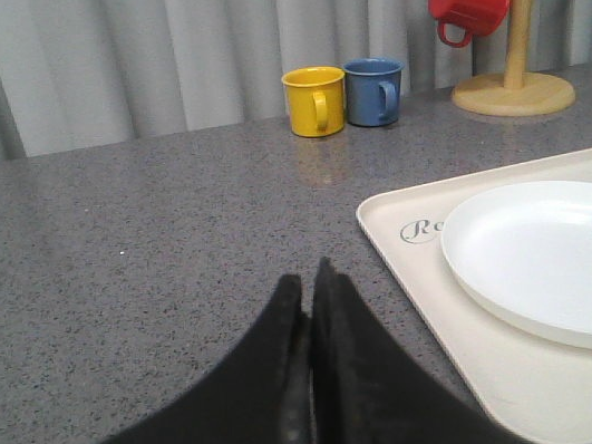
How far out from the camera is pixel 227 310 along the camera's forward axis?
0.39 metres

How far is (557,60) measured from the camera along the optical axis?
0.80 metres

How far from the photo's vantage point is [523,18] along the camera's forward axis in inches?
25.39

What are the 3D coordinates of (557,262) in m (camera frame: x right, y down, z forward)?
(0.187, 0.029, 0.387)

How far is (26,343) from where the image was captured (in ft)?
1.27

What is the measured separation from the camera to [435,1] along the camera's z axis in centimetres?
63.6

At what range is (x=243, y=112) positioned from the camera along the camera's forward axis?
2.410 feet

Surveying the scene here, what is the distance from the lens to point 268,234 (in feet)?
1.55

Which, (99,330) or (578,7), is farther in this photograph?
(578,7)

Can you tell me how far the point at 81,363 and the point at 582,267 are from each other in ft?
1.12

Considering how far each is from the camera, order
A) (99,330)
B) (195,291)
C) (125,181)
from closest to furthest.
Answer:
1. (99,330)
2. (195,291)
3. (125,181)

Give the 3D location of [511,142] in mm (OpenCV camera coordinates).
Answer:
(234, -87, 584)

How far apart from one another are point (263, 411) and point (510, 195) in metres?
0.43

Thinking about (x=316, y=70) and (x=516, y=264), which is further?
(x=316, y=70)

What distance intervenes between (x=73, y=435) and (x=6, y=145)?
507 millimetres

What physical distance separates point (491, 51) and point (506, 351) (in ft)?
1.87

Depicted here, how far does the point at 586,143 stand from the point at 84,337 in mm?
506

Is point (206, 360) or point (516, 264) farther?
point (516, 264)

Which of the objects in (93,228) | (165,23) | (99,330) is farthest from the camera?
(165,23)

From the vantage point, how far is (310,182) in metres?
0.55

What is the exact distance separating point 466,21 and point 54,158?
20.63 inches

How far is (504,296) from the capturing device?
1.196 feet

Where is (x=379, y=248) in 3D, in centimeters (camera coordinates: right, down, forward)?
(6.4, 2.0, 41.6)
